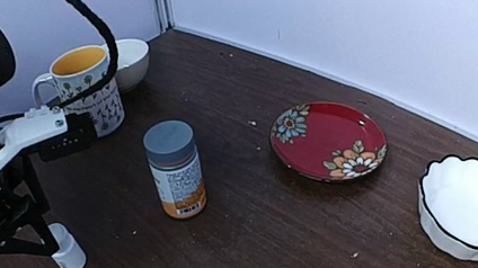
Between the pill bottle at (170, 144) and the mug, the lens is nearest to the pill bottle.
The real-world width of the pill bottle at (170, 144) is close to 5 cm.
